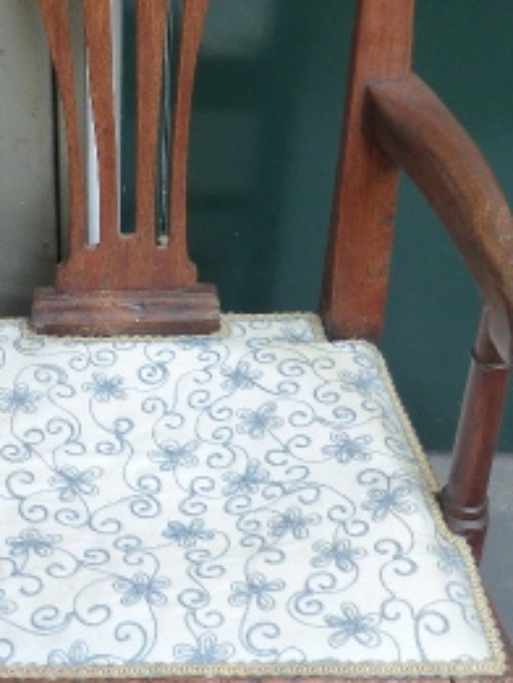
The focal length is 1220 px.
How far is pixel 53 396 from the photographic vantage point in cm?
107

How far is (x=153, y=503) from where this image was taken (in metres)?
0.96

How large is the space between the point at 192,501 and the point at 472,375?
9.3 inches

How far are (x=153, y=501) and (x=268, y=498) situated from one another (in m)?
0.09

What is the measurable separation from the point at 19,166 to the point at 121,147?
18 centimetres

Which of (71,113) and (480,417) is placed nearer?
(480,417)

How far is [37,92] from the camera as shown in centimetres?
127

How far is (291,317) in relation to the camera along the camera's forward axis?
1219 millimetres

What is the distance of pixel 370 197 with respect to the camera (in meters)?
1.17

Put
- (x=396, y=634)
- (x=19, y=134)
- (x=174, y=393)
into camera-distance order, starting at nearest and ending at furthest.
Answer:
1. (x=396, y=634)
2. (x=174, y=393)
3. (x=19, y=134)

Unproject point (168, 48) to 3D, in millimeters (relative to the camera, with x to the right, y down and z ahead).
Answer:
(-101, -336, 1386)

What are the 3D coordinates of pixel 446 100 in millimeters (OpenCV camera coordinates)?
(227, -292, 1508)

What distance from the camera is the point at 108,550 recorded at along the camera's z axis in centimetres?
92

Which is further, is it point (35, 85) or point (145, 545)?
point (35, 85)

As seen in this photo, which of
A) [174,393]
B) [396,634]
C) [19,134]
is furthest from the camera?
[19,134]

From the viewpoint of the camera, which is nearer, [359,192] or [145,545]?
[145,545]

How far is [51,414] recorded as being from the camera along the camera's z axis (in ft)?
3.43

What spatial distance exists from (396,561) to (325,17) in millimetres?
743

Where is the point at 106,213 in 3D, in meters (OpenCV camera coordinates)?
(-0.14, -0.12, 1.16)

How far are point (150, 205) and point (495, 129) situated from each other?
56cm

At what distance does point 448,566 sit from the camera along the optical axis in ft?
3.04

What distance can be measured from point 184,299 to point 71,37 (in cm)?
31

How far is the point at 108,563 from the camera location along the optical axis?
91cm
